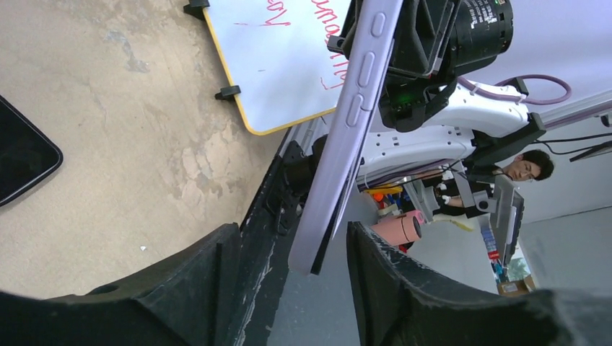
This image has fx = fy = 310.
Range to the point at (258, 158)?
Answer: 54.8 cm
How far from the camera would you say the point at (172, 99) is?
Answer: 42.1 cm
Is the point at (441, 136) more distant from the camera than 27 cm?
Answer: yes
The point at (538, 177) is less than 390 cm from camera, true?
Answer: yes
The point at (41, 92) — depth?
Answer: 28.7 cm
